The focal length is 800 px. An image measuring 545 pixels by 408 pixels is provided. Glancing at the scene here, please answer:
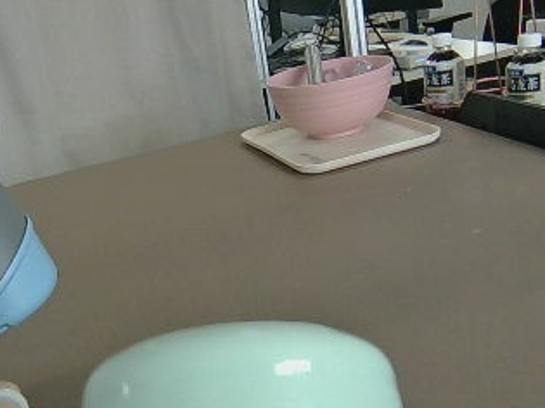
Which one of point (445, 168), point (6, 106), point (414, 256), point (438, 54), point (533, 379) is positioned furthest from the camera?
point (6, 106)

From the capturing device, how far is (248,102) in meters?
2.099

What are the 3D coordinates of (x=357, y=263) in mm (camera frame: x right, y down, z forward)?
(83, 59, 798)

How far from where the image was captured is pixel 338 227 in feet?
2.968

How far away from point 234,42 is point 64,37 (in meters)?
0.424

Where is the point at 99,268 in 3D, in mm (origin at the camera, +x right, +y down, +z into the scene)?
(-198, 74, 901)

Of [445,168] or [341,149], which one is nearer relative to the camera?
[445,168]

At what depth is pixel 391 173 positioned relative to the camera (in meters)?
1.058

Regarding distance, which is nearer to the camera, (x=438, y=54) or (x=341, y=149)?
(x=341, y=149)

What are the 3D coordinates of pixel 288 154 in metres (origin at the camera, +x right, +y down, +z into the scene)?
(0.022, -0.073, 1.220)

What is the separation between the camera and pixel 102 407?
0.128 metres

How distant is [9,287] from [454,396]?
0.317 m

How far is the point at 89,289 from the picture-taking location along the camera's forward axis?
844mm

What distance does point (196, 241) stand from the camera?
3.077ft

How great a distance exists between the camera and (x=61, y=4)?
1877 mm

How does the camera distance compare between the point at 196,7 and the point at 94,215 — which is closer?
the point at 94,215

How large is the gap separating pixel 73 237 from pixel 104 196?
0.174 meters

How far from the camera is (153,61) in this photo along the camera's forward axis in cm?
197.9

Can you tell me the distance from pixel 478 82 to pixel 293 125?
0.327 m

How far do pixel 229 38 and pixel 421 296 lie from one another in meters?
1.442

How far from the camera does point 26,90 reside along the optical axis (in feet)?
6.189

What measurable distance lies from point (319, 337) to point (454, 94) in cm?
123.7

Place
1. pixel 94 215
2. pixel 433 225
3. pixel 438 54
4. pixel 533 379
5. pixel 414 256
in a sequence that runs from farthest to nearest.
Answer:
pixel 438 54 → pixel 94 215 → pixel 433 225 → pixel 414 256 → pixel 533 379
